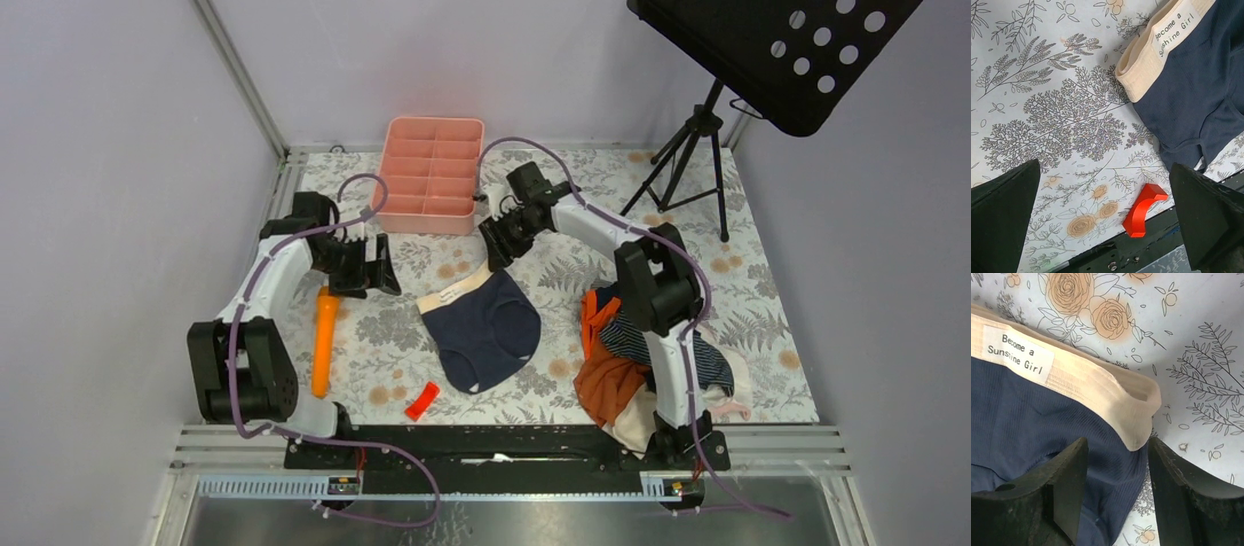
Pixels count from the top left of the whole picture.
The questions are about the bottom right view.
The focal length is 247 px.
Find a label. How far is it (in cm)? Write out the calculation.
Pixel: (1018, 352)
Endpoints: (983, 338), (1050, 369)
Span in pixels = √((1050 − 983)² + (369 − 338)²) = 74 px
Actual span ≈ 6.2 cm
Depth = focal length × actual span / span in pixels = 247 × 6.2 / 74 = 20.7 cm
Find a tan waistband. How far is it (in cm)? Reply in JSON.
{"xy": [1063, 372], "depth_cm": 19.1}
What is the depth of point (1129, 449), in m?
0.17
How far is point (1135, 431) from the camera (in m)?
0.17
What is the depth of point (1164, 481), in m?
0.09
